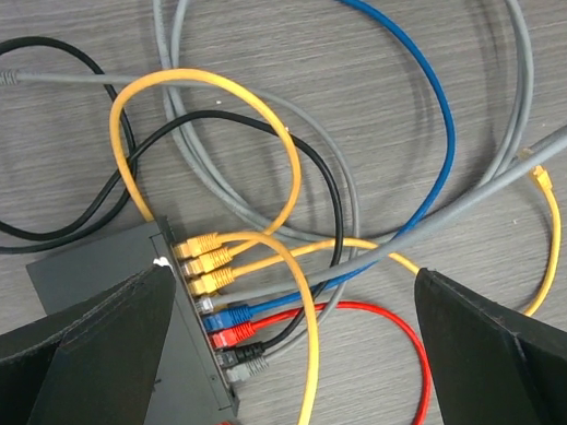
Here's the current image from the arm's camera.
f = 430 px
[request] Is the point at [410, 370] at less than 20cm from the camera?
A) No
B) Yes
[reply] A
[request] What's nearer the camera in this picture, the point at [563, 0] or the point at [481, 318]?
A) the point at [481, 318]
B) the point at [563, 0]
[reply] A
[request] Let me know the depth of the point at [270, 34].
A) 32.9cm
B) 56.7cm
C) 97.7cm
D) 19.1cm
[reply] A
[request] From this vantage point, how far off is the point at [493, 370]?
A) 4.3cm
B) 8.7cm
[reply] B
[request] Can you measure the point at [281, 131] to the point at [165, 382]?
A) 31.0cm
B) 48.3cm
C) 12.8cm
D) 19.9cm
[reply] D
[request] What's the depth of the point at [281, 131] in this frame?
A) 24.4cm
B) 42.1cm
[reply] A
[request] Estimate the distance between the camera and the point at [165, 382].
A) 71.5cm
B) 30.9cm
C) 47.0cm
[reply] B
